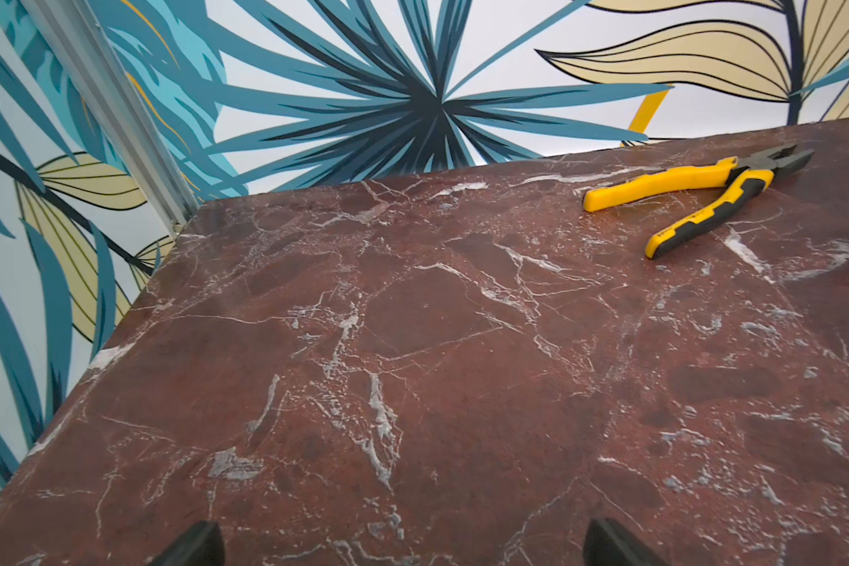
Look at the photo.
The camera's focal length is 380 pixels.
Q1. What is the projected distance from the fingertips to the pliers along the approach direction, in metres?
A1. 0.24 m

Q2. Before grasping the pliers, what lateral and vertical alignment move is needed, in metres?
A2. right 0.26 m and up 0.05 m

